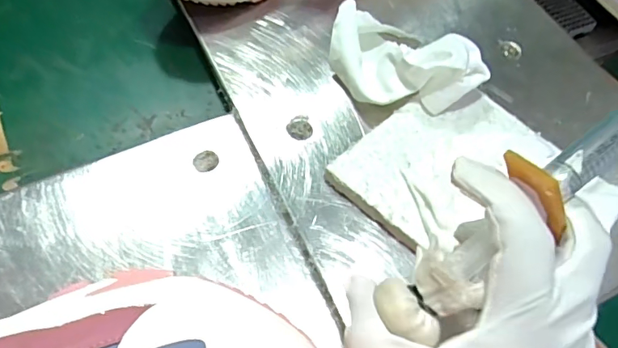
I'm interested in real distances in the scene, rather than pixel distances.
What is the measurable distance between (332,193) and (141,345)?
169mm

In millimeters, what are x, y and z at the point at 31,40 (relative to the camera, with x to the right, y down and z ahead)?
(-246, -118, 438)

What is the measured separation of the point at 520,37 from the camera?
0.40 metres

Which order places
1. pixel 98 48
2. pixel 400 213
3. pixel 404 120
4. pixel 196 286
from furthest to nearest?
pixel 98 48 → pixel 404 120 → pixel 400 213 → pixel 196 286

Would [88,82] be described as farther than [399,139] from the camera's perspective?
Yes

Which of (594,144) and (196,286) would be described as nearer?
(594,144)

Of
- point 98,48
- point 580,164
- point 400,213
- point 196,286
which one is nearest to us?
point 580,164

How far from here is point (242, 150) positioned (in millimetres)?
352

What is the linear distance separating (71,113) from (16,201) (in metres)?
0.10

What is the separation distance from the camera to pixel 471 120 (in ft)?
1.14

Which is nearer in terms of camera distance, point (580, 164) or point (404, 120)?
point (580, 164)

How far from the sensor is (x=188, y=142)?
0.35m

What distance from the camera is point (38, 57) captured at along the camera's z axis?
0.43 meters

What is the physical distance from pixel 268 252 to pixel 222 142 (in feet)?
0.30

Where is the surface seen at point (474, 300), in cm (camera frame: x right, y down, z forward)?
(6.6, 5.0, 18.9)

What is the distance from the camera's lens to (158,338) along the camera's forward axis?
197 mm

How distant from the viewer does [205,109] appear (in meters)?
0.42

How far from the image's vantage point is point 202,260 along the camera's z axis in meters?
0.30

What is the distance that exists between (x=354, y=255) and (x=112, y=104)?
24.4cm

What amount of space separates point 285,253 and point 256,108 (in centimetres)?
12.2

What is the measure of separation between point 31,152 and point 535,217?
37.0cm

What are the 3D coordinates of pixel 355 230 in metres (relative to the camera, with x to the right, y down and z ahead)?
(0.031, 0.037, 0.318)

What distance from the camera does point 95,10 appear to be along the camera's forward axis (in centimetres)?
45.9
